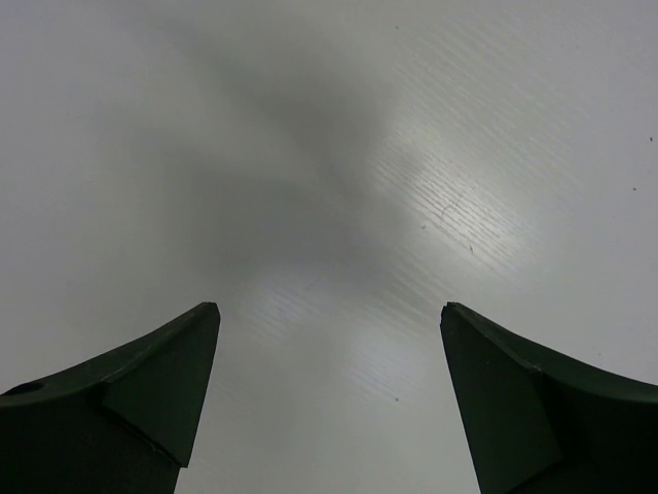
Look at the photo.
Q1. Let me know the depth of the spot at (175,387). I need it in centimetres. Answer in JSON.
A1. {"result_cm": 11}

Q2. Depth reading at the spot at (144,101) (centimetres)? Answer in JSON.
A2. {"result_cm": 22}

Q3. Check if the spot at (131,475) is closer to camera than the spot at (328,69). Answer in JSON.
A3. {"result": true}

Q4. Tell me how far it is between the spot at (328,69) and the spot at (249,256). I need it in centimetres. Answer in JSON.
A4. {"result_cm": 11}

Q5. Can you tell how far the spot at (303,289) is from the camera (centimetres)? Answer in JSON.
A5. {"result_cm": 24}

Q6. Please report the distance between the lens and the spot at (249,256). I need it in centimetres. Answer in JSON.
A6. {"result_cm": 24}

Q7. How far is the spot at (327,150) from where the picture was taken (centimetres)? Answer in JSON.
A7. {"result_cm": 22}

